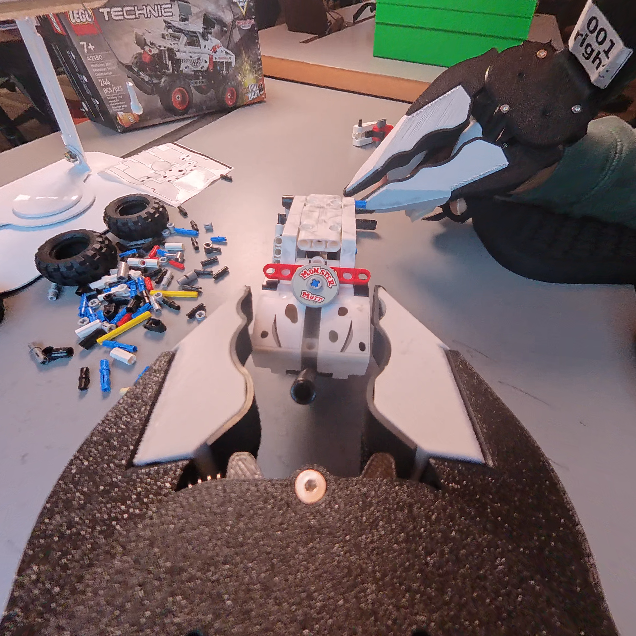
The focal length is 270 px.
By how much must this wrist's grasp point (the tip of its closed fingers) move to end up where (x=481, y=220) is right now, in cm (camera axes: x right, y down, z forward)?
(17.5, -9.0, 13.3)

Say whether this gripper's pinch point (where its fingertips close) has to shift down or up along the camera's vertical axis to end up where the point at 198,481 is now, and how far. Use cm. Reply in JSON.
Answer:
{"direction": "down", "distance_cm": 5.2}

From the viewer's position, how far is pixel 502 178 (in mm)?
175

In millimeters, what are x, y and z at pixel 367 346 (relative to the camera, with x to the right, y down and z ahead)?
(23, 13, 123)

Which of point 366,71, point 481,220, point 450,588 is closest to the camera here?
point 450,588

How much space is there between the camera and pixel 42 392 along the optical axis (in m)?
0.18

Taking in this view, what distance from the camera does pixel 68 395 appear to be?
0.583ft

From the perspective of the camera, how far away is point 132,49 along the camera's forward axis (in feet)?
1.19

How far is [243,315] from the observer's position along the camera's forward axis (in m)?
0.11

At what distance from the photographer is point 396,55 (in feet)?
1.86

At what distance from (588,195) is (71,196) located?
520 mm

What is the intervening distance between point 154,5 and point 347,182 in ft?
1.13

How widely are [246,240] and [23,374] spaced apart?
0.20 metres

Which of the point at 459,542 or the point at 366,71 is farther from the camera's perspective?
the point at 366,71

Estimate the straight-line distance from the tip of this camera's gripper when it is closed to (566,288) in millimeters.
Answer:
245

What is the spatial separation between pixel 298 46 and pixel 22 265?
741mm

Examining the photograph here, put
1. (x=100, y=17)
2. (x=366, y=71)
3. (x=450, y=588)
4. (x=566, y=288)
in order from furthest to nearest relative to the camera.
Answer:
(x=366, y=71) > (x=100, y=17) > (x=566, y=288) > (x=450, y=588)

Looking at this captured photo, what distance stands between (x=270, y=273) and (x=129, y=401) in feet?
0.28

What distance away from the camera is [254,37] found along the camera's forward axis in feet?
1.43

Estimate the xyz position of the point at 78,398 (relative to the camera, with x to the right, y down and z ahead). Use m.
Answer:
(-0.159, 0.053, 0.177)

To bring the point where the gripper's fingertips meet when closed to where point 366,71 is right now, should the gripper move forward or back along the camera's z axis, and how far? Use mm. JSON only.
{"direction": "forward", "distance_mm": 366}

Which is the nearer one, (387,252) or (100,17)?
(387,252)

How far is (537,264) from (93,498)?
0.32 meters

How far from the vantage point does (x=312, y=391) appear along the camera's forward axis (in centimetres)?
11.4

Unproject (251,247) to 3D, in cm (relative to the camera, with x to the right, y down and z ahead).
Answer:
(-6.7, -7.0, 26.8)

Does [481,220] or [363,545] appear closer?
[363,545]

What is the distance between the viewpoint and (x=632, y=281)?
0.803 feet
